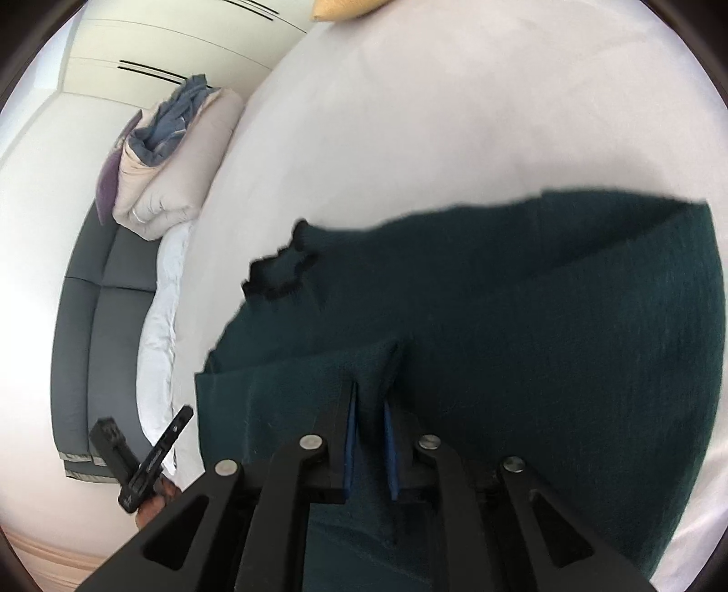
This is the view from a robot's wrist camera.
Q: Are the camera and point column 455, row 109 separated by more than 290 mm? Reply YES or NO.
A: NO.
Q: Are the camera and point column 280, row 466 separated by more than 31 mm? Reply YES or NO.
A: YES.
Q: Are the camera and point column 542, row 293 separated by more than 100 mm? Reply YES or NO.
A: NO.
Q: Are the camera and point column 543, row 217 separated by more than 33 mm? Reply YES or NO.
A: YES.
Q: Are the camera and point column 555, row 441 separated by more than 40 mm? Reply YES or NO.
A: YES.
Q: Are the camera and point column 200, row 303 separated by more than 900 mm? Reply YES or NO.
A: NO.
